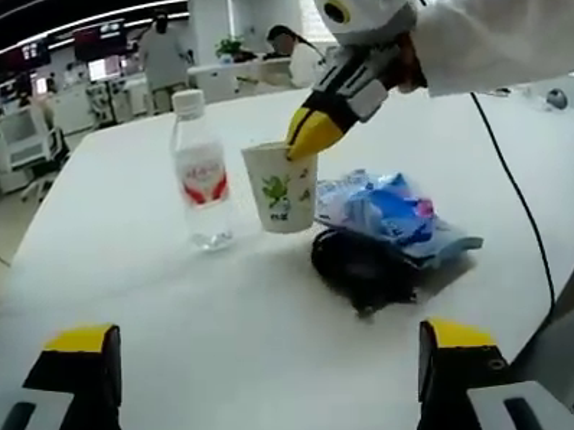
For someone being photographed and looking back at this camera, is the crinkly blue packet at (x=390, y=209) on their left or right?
left
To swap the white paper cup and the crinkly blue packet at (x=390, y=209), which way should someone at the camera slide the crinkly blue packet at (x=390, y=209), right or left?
left
